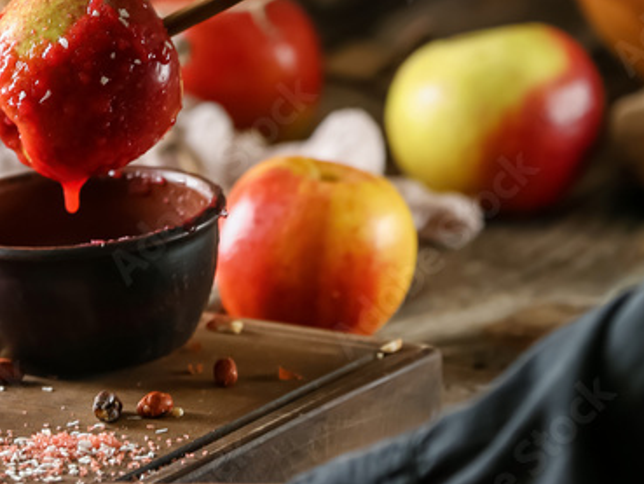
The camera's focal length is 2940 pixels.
(1) Is the red apple at 498,116 or the glazed red apple at 77,76 the nearer one?
Solution: glazed red apple
(2) Estimate the camera's range to the dark ceramic bowl. (Unit: centimetres) Number only.
Solution: 92.1
(3) Before the grasp: does the red apple at 498,116 fit within a 10cm grip aperture? Reply YES or NO.
Solution: YES
